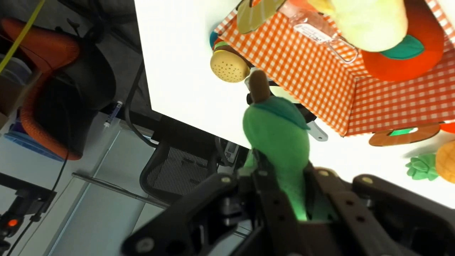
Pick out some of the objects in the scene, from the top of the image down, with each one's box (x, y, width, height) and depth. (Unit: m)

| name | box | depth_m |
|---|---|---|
| orange checkered fabric box | [215, 0, 240, 136] | 0.398 |
| yellow plush toy | [308, 0, 100, 52] | 0.224 |
| black mesh office chair | [58, 0, 84, 54] | 1.657 |
| clear plastic bottle | [279, 1, 79, 62] | 0.323 |
| orange black chair | [1, 18, 115, 142] | 1.308 |
| toy hamburger | [210, 38, 43, 44] | 0.396 |
| black mesh office chair | [140, 116, 89, 88] | 1.818 |

